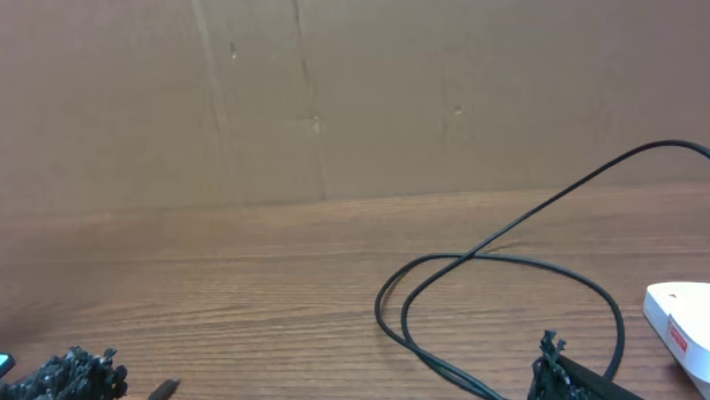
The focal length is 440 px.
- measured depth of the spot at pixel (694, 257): 428 millimeters
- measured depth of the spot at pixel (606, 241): 470 millimeters
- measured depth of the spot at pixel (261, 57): 600 millimeters
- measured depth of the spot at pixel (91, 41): 628 millimeters
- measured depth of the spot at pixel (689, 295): 340 millimeters
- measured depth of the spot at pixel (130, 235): 639 millimeters
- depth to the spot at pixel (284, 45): 589 millimeters
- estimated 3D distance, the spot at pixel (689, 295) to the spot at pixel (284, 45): 507 millimeters
